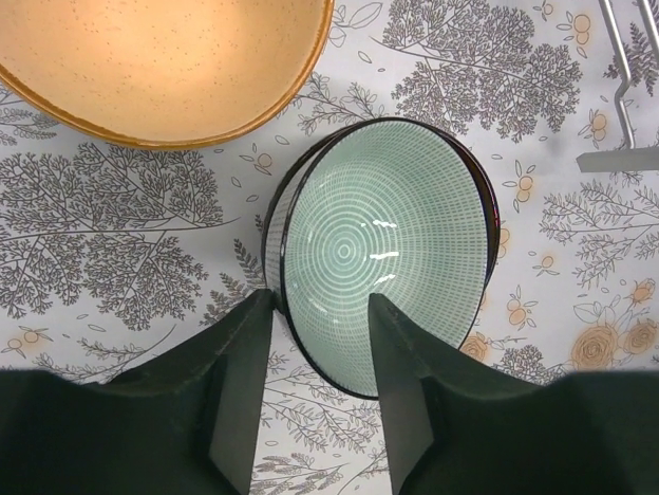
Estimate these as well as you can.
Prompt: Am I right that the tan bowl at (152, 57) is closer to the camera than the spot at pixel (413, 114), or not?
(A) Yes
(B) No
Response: (A) Yes

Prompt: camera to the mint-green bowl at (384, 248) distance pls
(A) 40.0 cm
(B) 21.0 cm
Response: (B) 21.0 cm

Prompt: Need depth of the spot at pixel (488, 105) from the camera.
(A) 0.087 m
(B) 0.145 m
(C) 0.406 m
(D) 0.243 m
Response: (D) 0.243 m

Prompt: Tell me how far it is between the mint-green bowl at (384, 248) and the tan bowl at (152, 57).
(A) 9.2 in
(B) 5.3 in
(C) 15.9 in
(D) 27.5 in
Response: (B) 5.3 in

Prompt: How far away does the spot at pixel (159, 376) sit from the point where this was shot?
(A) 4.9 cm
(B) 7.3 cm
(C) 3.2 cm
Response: (B) 7.3 cm

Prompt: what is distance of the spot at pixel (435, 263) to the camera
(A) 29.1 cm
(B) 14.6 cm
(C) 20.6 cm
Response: (C) 20.6 cm

